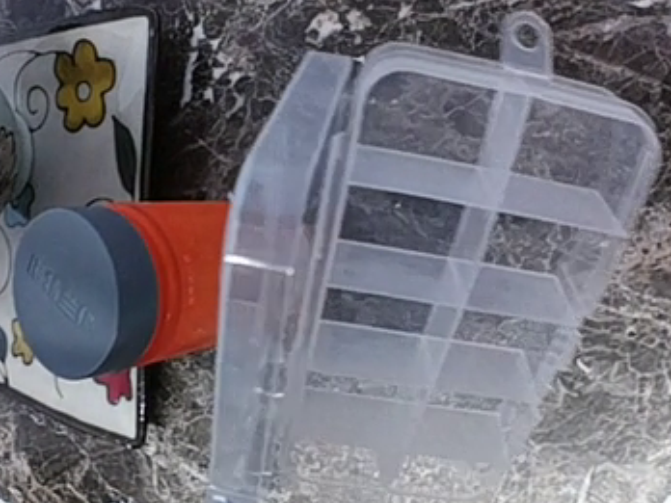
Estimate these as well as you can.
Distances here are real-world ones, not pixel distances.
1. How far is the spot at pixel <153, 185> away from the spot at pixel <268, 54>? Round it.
9 cm
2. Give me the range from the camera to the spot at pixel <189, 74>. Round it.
29 cm
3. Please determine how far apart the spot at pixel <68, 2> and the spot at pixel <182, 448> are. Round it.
25 cm
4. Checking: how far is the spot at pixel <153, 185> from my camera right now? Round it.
30 cm
